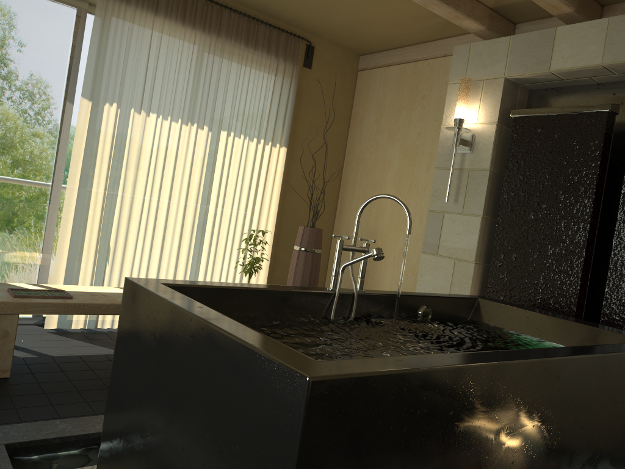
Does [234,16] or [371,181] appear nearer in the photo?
[234,16]

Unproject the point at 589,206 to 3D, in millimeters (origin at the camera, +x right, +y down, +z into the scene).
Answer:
(1558, -110, 3047)

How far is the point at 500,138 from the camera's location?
3598mm

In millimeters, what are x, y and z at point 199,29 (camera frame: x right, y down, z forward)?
(-867, -1506, 4147)

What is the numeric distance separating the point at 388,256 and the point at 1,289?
9.46ft

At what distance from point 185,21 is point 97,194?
1453 mm

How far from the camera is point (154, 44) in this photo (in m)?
3.95

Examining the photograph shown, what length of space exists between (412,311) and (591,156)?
4.64ft

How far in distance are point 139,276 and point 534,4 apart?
3352 mm

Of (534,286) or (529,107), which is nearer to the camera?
(534,286)

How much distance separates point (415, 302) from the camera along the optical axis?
8.87ft

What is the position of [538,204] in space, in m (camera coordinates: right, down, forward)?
(1.37, -0.13, 3.29)

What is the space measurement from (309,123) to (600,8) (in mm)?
2422

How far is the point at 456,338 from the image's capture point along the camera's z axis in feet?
7.64

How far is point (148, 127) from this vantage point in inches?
157

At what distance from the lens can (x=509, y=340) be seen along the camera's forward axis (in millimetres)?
2495

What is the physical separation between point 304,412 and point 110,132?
130 inches

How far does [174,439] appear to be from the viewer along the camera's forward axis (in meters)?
1.46

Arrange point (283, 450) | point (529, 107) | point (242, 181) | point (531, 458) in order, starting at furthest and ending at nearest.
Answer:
point (242, 181)
point (529, 107)
point (531, 458)
point (283, 450)

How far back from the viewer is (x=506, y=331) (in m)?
2.71

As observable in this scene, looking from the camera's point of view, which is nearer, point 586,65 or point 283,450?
point 283,450

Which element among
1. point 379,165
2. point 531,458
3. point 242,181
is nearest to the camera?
point 531,458

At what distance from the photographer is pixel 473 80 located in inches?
147
